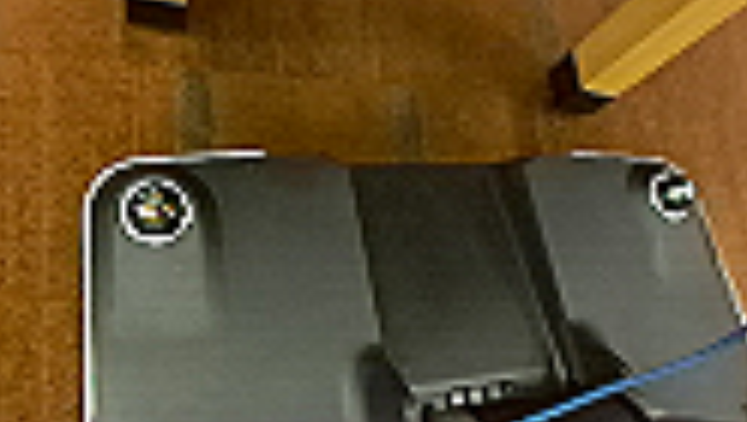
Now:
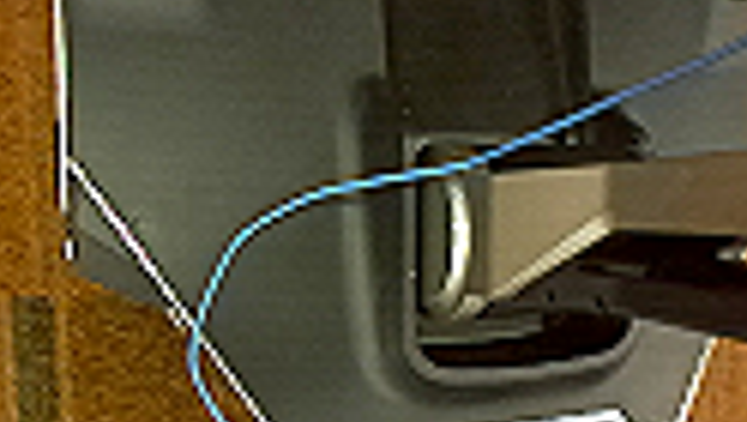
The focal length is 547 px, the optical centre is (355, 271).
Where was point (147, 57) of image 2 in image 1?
[167, 362]
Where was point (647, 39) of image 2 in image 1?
[605, 267]
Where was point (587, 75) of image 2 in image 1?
[560, 308]
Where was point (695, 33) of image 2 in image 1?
[646, 255]
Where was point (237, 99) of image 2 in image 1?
[250, 388]
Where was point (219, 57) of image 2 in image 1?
[232, 352]
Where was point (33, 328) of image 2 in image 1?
out of view
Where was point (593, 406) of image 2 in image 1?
out of view
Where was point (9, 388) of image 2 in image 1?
out of view
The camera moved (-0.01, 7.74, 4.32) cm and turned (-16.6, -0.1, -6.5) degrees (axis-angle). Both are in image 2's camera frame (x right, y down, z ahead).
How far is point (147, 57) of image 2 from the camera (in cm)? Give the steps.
Match in image 1: (167, 362)
Lens distortion: small
Without the rotation = (167, 362) rotated by (16.6, 0.1, 6.5) degrees = (168, 181)
Parallax in y = 181 - 57 = 124 px
Pixels from centre = 181 - 271 = -90 px
Depth = (focal length × move down - pixels from centre × move ahead) / parallax = (547 × 7.74 - (-90) × 4.32) / 124 = (4233.78 - (-388.8)) / 124 = 4622.58 / 124 = 37.3 cm
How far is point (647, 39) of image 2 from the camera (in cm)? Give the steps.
Match in image 1: (605, 267)
Lens distortion: small
Without the rotation = (605, 267) rotated by (16.6, 0.1, 6.5) degrees = (624, 134)
Parallax in y = 134 - 39 = 95 px
Pixels from centre = 134 - 271 = -137 px
Depth = (focal length × move down - pixels from centre × move ahead) / parallax = (547 × 7.74 - (-137) × 4.32) / 95 = (4233.78 - (-591.84)) / 95 = 4825.62 / 95 = 50.8 cm
